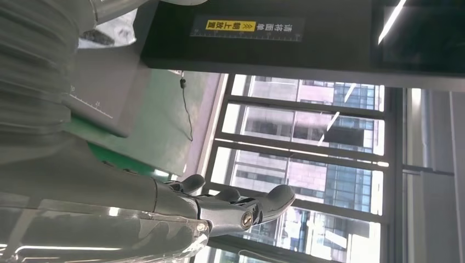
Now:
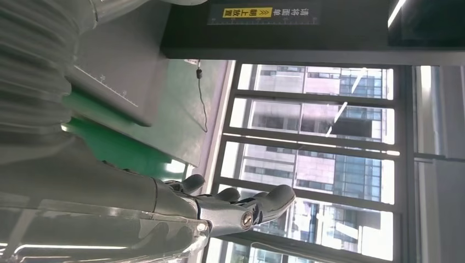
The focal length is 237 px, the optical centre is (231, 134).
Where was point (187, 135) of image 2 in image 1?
[171, 144]
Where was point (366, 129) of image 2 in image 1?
[358, 137]
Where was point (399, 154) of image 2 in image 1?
[388, 165]
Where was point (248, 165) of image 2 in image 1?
[240, 170]
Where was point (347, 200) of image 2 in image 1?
[337, 210]
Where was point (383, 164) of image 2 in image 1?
[374, 173]
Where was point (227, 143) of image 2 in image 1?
[219, 148]
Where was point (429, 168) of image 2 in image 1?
[417, 180]
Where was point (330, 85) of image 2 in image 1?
[325, 93]
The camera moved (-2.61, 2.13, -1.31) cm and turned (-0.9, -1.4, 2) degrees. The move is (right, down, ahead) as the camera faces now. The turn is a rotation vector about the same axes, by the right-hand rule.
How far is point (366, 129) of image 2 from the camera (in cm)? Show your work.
In image 1: (358, 137)
Lens distortion: small
With the camera's turn undone = (358, 137) rotated by (0.9, 1.4, -2) degrees = (366, 129)
Disparity in x = 366 - 366 = 0 px, too small to triangulate
Estimated depth: about 254.5 cm
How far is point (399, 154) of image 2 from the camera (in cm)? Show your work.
In image 1: (388, 165)
Lens distortion: small
With the camera's turn undone = (388, 165) rotated by (0.9, 1.4, -2) degrees = (397, 156)
Disparity in x = 397 - 399 = -2 px, too small to triangulate
Estimated depth: about 237.2 cm
